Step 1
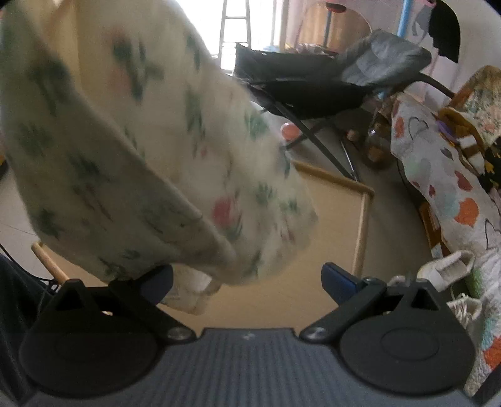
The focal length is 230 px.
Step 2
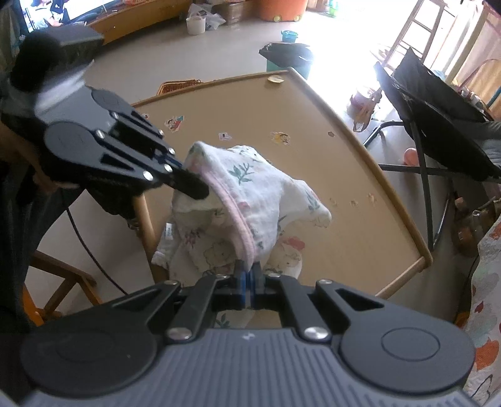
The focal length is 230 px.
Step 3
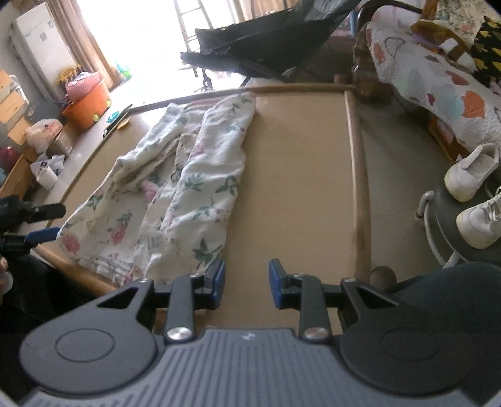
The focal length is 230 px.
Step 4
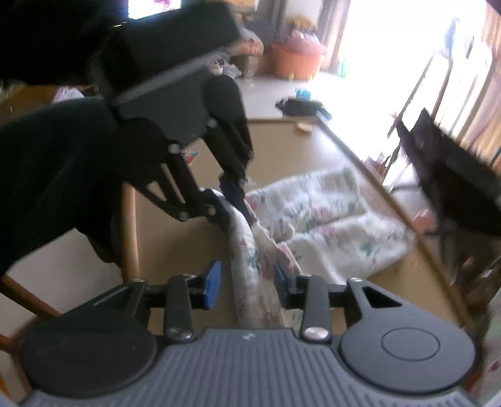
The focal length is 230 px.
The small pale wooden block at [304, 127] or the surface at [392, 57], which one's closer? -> small pale wooden block at [304, 127]
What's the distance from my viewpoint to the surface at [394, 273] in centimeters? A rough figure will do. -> 23
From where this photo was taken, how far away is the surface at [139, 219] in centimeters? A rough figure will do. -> 23
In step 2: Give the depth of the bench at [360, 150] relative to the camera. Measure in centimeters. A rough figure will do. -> 36
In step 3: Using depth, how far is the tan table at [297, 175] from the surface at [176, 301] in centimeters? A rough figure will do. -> 19
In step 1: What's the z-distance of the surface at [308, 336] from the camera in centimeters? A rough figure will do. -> 5
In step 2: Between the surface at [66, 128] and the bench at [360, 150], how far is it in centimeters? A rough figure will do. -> 40
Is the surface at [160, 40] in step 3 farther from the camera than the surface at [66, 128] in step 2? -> Yes.
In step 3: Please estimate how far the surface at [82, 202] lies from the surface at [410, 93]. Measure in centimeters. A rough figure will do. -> 100
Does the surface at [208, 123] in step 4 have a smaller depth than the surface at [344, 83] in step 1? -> Yes.
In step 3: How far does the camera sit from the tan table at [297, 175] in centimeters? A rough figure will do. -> 23
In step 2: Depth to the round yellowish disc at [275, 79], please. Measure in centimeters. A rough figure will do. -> 43
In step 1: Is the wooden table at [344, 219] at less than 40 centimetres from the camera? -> Yes.
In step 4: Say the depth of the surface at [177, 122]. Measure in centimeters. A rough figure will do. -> 16
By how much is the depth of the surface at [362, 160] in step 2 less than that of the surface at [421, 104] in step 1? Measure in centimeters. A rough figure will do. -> 48
